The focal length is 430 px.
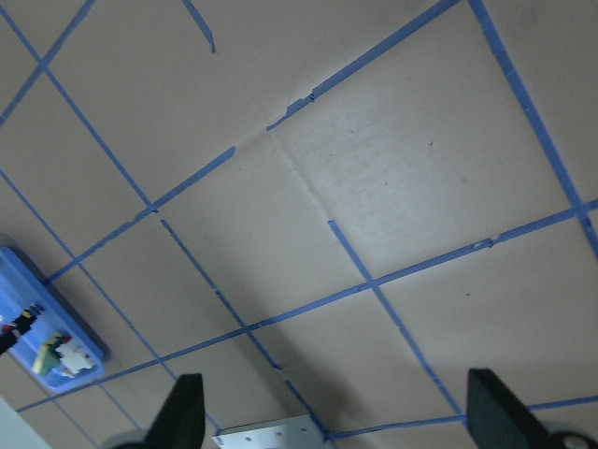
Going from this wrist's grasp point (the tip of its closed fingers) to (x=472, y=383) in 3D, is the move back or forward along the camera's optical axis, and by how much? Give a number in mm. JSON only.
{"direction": "back", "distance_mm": 19}

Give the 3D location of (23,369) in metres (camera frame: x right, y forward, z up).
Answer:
(-0.678, 1.057, -0.356)

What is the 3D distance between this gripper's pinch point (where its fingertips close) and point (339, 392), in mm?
566

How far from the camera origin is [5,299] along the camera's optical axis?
92.3 cm

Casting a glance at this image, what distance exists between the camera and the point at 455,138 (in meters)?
0.442

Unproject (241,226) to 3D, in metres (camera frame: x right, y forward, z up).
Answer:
(-0.082, 0.597, -0.003)

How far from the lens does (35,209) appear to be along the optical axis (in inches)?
29.16

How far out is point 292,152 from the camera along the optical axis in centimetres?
51.5

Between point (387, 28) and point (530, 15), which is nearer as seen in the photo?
point (530, 15)

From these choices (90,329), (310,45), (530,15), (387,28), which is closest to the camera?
(530,15)

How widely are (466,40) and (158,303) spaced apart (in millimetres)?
606

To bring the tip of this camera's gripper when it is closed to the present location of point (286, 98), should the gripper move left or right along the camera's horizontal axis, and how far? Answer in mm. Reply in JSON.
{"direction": "left", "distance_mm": 28}

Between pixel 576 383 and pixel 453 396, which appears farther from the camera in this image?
pixel 453 396

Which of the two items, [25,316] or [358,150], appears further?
[25,316]

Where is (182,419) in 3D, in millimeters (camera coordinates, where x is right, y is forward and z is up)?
(-33, 121, -54)

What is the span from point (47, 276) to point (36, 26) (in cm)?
46.4

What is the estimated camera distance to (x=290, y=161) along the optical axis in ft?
1.714

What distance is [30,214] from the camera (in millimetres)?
753

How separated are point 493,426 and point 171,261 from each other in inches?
24.13

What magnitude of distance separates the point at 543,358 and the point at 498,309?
8.7 cm

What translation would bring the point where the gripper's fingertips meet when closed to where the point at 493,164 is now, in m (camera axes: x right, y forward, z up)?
(0.184, 0.280, 0.119)

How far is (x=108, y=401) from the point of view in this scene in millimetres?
975

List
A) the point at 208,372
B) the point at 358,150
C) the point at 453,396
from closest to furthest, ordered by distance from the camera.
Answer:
the point at 358,150
the point at 453,396
the point at 208,372

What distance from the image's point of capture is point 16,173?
715 mm

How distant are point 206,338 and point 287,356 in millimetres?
151

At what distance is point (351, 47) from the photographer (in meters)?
0.436

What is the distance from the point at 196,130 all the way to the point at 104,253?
12.55 inches
